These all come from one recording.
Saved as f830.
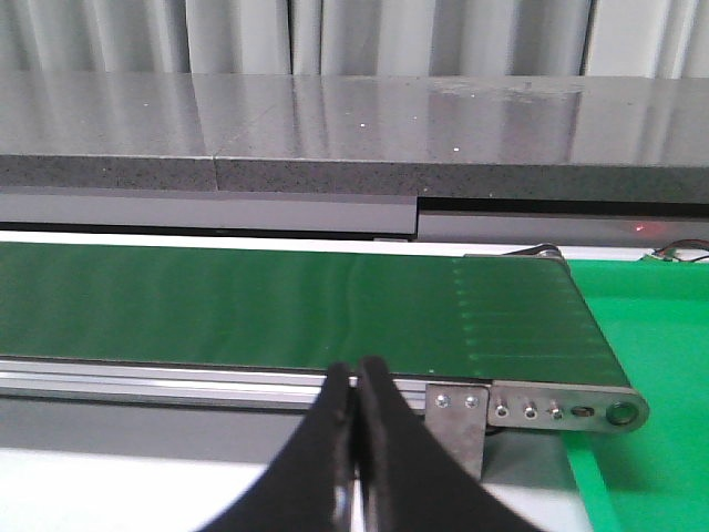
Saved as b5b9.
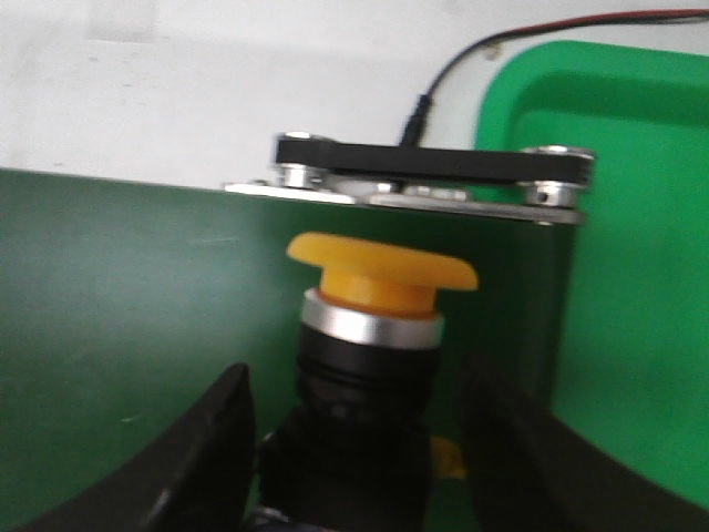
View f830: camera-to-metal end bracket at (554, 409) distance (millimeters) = 287
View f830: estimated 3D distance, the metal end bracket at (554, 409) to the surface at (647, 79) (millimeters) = 1026
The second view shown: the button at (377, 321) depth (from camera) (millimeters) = 106
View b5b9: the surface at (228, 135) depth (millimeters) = 254
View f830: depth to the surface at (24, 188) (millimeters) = 631
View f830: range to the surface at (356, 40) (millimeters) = 1207
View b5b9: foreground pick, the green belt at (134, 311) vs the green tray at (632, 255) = green belt
